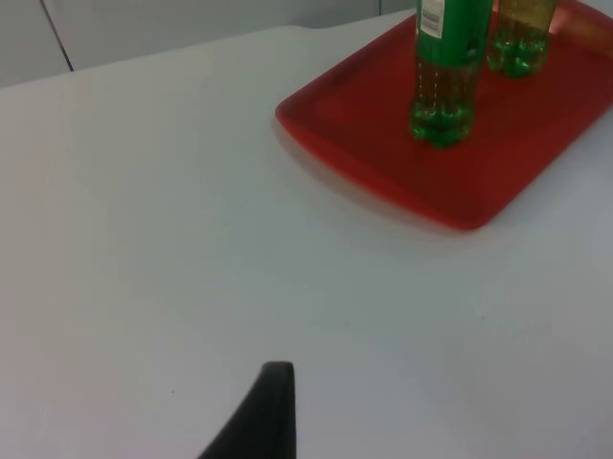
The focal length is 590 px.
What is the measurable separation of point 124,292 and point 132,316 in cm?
2.7

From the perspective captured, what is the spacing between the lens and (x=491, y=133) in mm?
590

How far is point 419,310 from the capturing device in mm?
463

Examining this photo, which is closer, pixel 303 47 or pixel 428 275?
pixel 428 275

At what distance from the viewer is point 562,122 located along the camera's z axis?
593mm

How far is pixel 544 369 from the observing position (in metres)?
0.42

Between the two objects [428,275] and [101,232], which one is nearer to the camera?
[428,275]

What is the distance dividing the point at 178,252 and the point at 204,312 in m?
0.07

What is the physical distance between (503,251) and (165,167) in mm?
332

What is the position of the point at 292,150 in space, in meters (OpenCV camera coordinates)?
(-0.018, -0.091, 0.596)

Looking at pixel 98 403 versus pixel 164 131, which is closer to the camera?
pixel 98 403

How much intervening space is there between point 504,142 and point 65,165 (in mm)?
440

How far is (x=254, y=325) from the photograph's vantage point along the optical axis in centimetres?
46.3

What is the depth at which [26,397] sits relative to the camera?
1.428ft

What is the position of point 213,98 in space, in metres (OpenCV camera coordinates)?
(-0.109, -0.160, 0.663)

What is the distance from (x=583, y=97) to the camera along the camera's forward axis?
0.62m

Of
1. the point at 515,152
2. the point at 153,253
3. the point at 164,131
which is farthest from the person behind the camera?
the point at 164,131

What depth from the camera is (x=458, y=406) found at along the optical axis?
0.41 meters

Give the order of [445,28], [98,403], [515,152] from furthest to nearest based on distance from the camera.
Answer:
[515,152] → [445,28] → [98,403]

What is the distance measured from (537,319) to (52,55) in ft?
1.96

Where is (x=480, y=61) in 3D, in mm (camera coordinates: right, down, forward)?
(148, -156, 517)

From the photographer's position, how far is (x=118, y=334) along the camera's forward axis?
18.35 inches

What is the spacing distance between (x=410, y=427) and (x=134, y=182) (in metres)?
0.35
